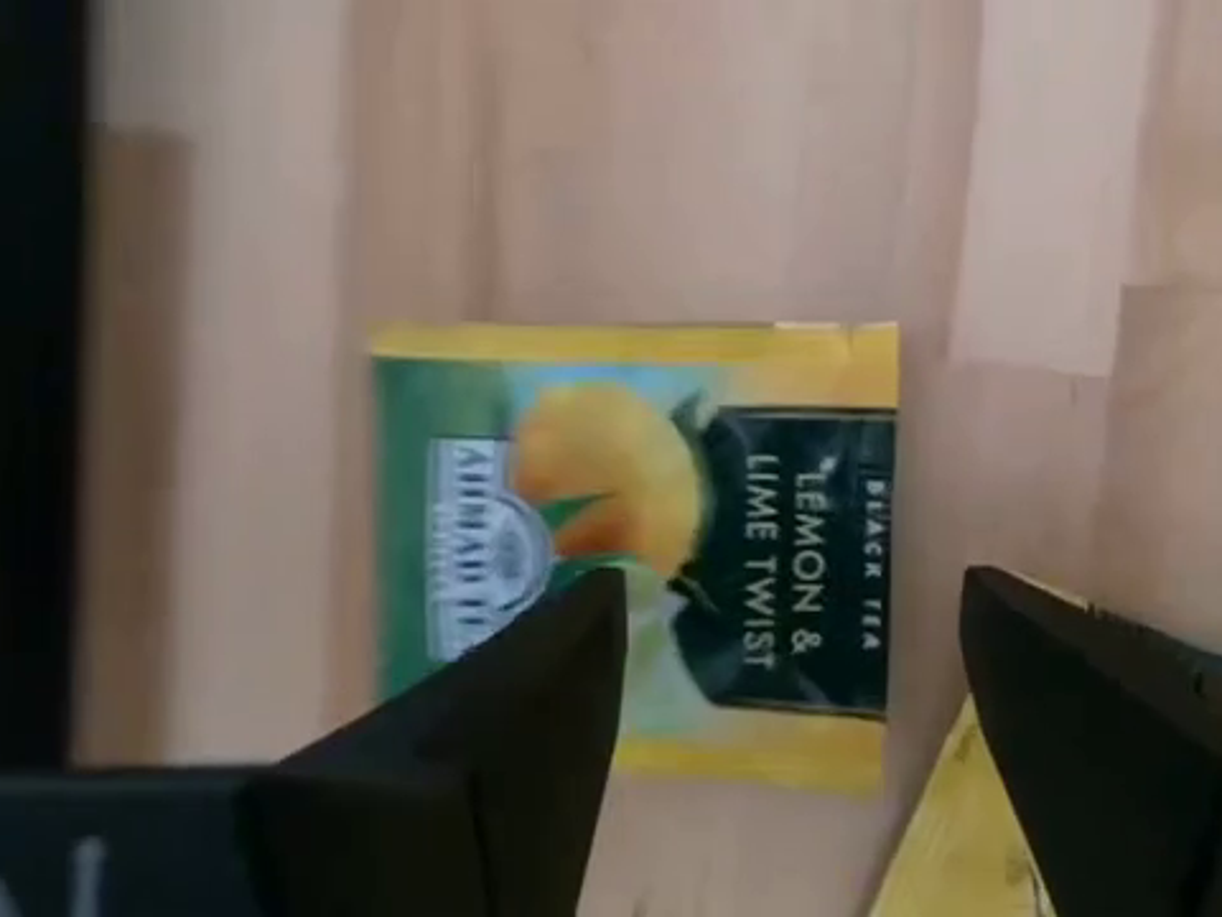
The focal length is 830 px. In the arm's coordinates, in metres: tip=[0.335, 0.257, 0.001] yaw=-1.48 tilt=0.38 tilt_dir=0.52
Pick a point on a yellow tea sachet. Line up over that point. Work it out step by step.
Yellow tea sachet: at (670, 454)
Spot straight below the gripper: (803, 603)
Error right in the picture ≈ -0.018 m
Error up in the picture ≈ 0.021 m
Picture right, in the arm's axes = (cos(yaw), sin(yaw)) = (cos(-1.48), sin(-1.48)) = (0.091, -0.996)
Picture up, in the arm's axes = (-sin(yaw), cos(yaw)) = (0.996, 0.091)
Move = error right × picture right + error up × picture up = -0.018 × (0.091, -0.996) + 0.021 × (0.996, 0.091) = (0.019, 0.020) m
Goal = tip + move = (0.335, 0.257) + (0.019, 0.020) = (0.354, 0.277) m
Length of the move = √(0.019² + 0.020²) = 0.028 m
Already lined up (within 0.02 m)? 0.028 ≥ 0.02, so no
